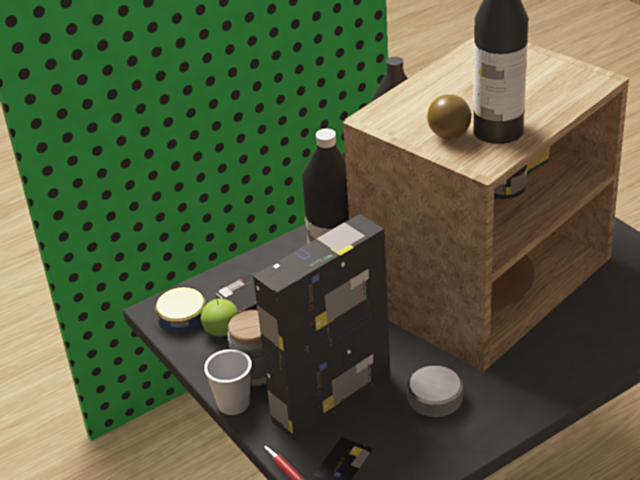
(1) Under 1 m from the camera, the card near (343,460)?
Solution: No
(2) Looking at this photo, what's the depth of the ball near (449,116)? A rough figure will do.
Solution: 1.8 m
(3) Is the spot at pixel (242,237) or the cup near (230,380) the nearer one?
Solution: The cup near (230,380)
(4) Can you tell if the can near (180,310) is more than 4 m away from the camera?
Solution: No
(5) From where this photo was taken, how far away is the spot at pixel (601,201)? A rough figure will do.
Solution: 2.1 m
